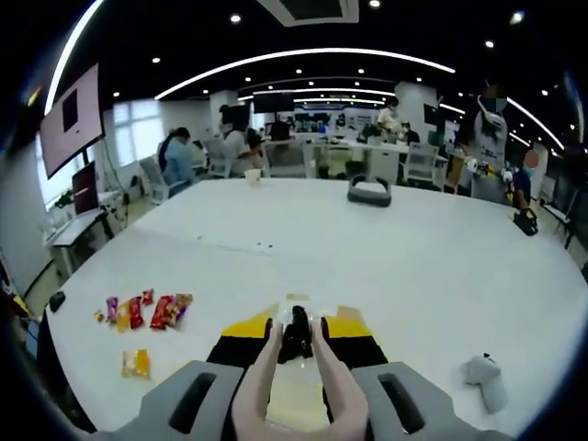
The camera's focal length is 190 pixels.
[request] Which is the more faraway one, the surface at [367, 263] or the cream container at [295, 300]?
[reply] surface at [367, 263]
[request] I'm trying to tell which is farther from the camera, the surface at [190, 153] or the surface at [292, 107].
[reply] surface at [292, 107]
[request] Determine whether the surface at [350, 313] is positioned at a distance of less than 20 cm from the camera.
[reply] No.
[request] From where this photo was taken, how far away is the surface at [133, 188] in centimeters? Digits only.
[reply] 351.0
